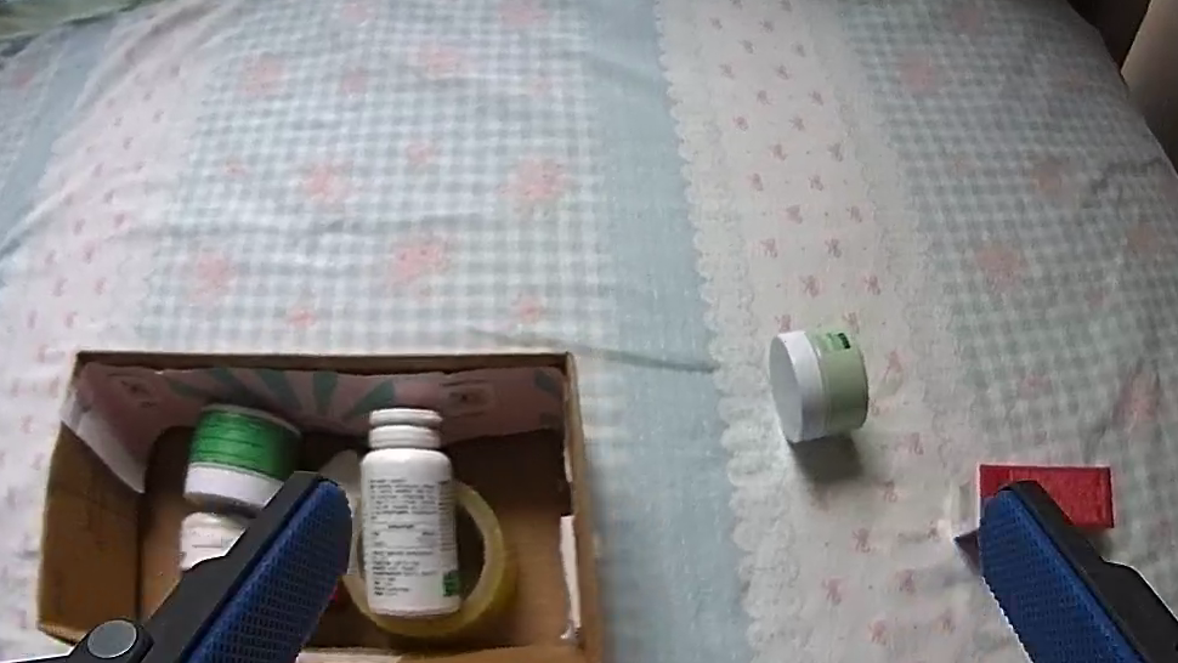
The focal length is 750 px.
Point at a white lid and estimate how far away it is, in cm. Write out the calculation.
Location: (792, 362)
Edges: (785, 333), (809, 439)
Apparent span = sqrt((809 - 785)^2 + (439 - 333)^2) = 109 px
Physical span: about 6.4 cm
Distance = focal length * physical span / apparent span = 750 * 6.4 / 109 = 44.0 cm
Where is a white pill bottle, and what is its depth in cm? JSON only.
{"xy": [408, 499], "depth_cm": 34.2}
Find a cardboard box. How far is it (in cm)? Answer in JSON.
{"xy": [509, 411], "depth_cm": 42.1}
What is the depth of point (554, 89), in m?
0.604
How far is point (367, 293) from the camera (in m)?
0.494
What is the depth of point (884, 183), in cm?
57.7
